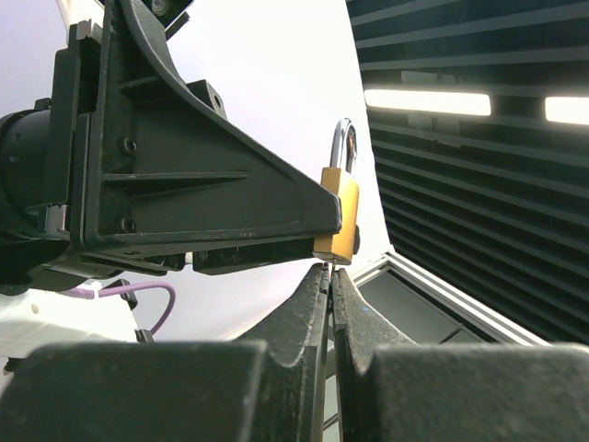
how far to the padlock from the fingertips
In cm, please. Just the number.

1.4

